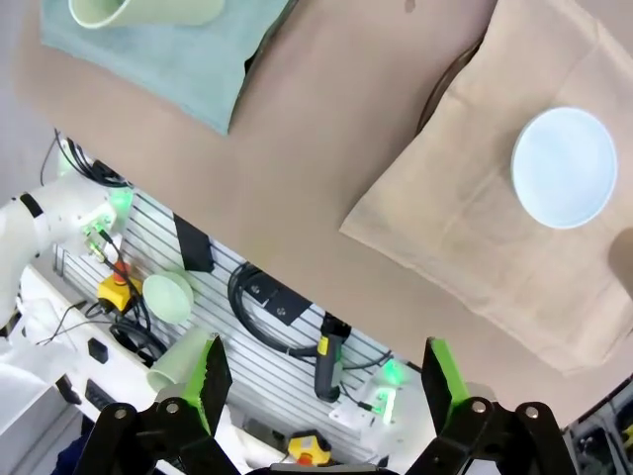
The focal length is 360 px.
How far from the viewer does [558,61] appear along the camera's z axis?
258 millimetres

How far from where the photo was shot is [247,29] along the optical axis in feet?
1.03

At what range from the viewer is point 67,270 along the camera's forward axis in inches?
30.66

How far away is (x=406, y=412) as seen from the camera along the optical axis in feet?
1.98

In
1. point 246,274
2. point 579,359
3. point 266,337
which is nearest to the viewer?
point 579,359

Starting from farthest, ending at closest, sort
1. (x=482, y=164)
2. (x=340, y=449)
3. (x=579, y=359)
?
(x=340, y=449), (x=579, y=359), (x=482, y=164)

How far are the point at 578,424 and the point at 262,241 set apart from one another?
6.890 feet

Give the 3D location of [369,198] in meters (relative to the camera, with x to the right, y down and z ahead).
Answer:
(0.048, -0.047, 0.354)

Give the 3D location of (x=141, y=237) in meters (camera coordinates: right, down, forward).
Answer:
(-0.363, -0.018, 0.666)

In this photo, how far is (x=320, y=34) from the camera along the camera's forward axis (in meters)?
0.31

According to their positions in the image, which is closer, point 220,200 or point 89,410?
point 220,200

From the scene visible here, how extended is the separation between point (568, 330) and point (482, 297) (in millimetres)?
132

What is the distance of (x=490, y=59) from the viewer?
27.4cm

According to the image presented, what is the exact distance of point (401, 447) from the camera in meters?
0.54

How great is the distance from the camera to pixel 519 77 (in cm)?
27.6

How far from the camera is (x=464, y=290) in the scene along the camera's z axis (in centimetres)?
39.6

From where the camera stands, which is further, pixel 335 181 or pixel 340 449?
pixel 340 449

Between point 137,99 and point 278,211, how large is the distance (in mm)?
234

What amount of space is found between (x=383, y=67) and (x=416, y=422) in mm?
569

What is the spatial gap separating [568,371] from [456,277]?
0.26 meters

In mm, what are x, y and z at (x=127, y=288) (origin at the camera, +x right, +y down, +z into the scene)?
(-412, 90, 683)

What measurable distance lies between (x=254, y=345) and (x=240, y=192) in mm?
416
